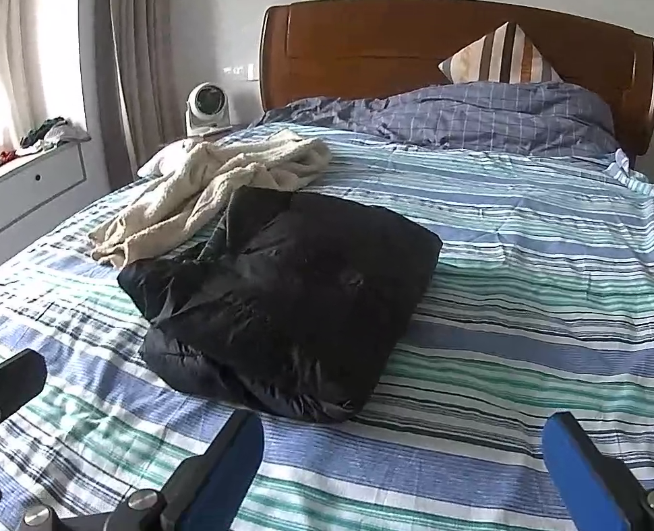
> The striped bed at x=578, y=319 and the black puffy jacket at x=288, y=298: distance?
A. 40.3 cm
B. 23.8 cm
A
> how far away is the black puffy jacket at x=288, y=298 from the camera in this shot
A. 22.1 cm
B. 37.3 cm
B
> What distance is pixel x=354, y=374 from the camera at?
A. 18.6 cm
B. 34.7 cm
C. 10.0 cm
B
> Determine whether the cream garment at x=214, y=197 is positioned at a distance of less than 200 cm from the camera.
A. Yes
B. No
A
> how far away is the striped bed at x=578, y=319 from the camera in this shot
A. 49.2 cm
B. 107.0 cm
A
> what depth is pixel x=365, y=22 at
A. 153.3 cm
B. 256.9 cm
A
